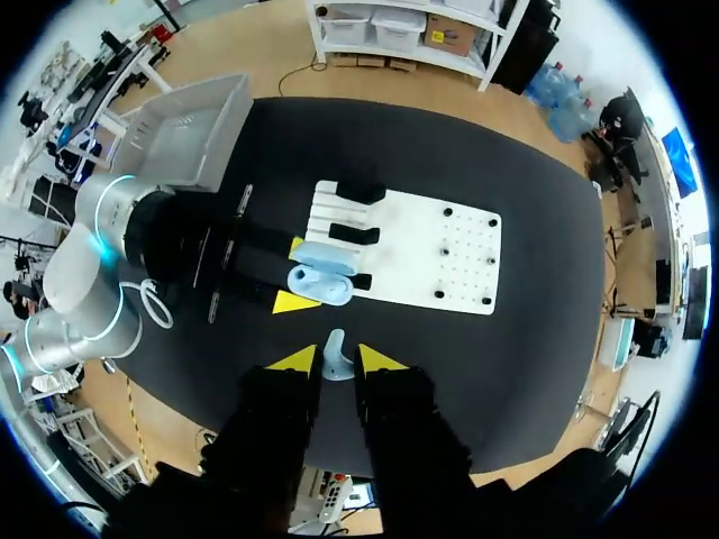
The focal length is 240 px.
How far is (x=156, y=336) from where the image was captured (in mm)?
351

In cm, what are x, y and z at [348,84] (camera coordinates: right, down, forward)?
(2.1, -112.8, 120.3)

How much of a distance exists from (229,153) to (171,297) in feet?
0.938

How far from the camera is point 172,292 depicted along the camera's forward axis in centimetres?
35.3

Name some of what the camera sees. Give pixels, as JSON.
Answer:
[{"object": "light blue earbud", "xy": [335, 353]}]

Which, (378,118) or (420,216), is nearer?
(420,216)

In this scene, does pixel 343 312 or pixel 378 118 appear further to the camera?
pixel 378 118

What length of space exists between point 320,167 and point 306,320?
0.234 metres

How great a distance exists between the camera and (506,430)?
0.932 ft

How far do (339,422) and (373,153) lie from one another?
43.1 cm

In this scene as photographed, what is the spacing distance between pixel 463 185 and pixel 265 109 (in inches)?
15.25

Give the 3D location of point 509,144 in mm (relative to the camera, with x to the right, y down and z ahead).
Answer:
(313, -226, 333)

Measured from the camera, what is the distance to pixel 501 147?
1.095 ft

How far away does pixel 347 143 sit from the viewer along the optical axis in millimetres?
353

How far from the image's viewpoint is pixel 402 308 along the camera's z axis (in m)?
0.322

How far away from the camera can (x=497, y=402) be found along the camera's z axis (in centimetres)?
29.4

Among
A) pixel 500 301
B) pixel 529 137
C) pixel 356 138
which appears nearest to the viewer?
pixel 500 301

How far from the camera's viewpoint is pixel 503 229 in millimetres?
321
